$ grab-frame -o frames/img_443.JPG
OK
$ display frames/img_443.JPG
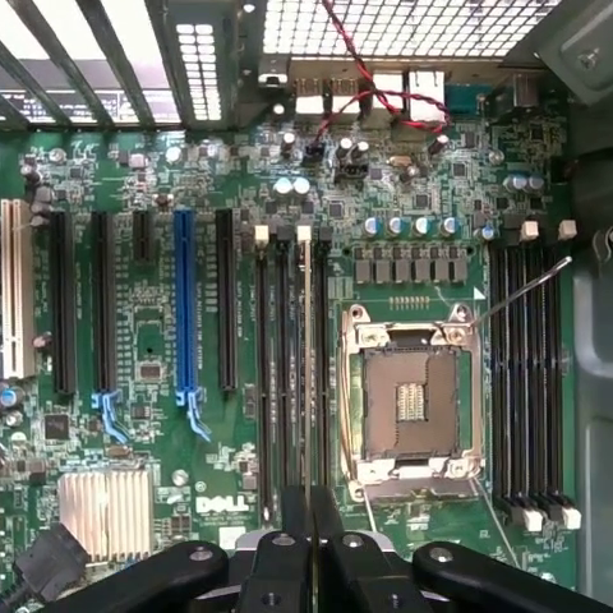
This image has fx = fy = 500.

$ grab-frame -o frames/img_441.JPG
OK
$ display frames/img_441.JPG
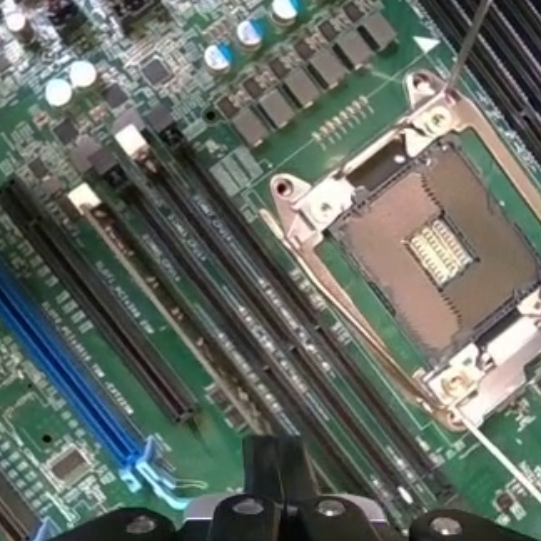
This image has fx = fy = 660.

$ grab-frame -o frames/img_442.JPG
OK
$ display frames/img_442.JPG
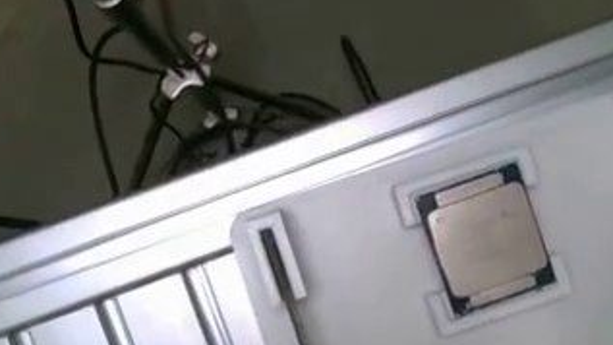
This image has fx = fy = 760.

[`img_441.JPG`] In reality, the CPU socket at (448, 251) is 7.8 centimeters wide.
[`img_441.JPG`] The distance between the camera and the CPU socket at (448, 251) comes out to 21.6 centimeters.
